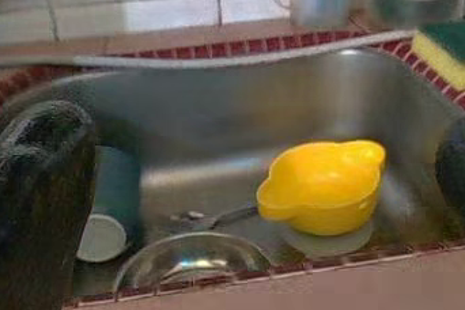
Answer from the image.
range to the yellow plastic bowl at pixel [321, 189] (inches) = 20.7
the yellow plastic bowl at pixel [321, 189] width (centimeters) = 10.9
